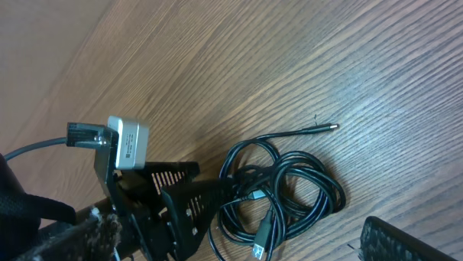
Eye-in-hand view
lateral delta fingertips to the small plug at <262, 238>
0.020 m right.
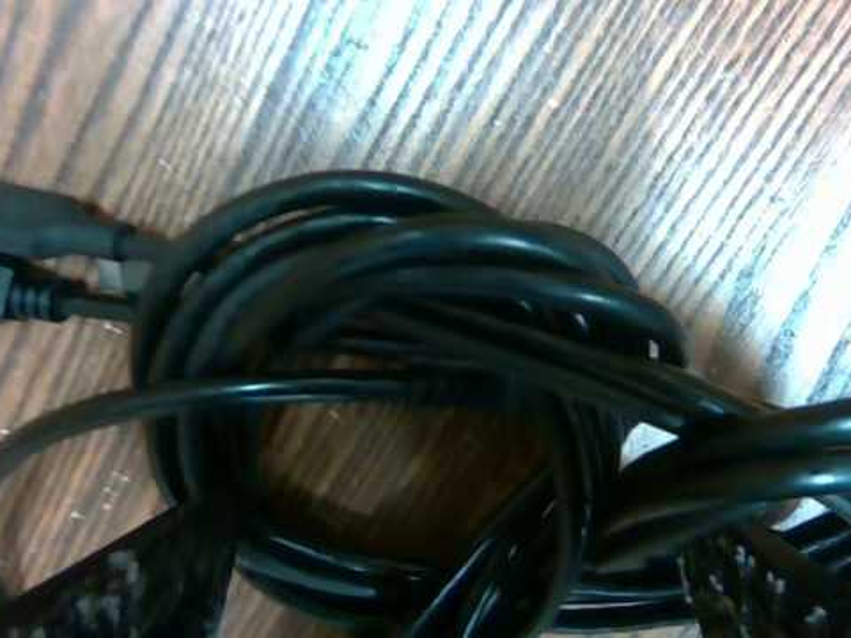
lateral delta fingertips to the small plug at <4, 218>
0.079 m left.
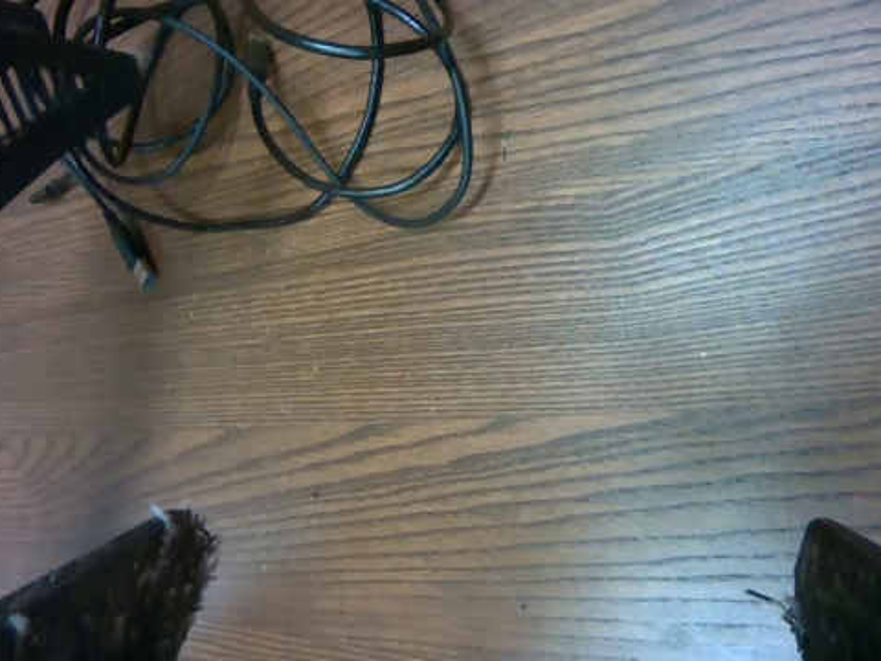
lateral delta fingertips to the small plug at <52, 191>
0.311 m left.
